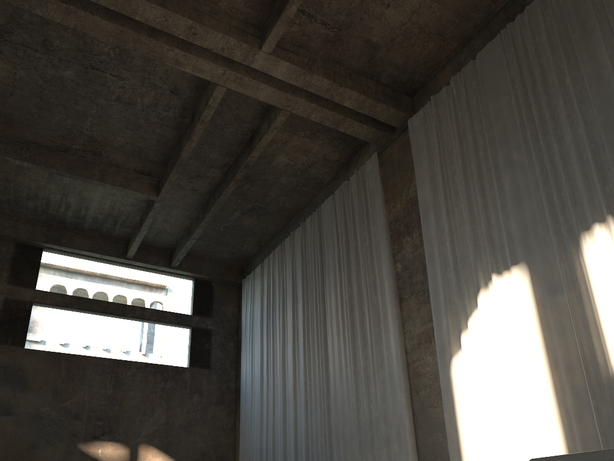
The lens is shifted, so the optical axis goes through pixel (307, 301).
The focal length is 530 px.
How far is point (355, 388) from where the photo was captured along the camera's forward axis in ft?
36.3

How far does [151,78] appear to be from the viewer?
10.8 m

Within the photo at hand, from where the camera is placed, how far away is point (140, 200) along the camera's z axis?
14712mm

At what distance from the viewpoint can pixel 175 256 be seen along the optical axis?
16.9 meters

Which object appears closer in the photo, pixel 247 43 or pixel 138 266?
pixel 247 43

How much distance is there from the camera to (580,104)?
7.49 metres

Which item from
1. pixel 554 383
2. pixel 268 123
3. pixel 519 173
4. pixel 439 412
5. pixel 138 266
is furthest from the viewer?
pixel 138 266

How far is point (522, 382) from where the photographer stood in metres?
7.56

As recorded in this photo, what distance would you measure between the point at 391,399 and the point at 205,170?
24.9ft

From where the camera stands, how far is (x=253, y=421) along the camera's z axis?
1528 centimetres

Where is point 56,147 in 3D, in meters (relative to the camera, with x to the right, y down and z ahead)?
(-5.99, -3.68, 12.58)

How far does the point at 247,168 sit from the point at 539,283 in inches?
298

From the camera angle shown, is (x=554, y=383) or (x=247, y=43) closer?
(x=554, y=383)

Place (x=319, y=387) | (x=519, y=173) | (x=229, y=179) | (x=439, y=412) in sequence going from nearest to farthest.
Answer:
1. (x=519, y=173)
2. (x=439, y=412)
3. (x=319, y=387)
4. (x=229, y=179)

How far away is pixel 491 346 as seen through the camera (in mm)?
8134

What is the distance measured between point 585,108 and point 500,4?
3.27m

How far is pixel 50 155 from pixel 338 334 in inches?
318

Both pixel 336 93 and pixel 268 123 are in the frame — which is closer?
pixel 336 93

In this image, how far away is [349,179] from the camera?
1298 centimetres

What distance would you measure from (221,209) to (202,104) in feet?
14.3

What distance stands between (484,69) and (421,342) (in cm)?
499

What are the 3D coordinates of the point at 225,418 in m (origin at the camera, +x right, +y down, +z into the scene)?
(-2.58, 3.71, 16.74)

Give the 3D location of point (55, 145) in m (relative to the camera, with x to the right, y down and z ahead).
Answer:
(-5.98, -3.71, 12.52)
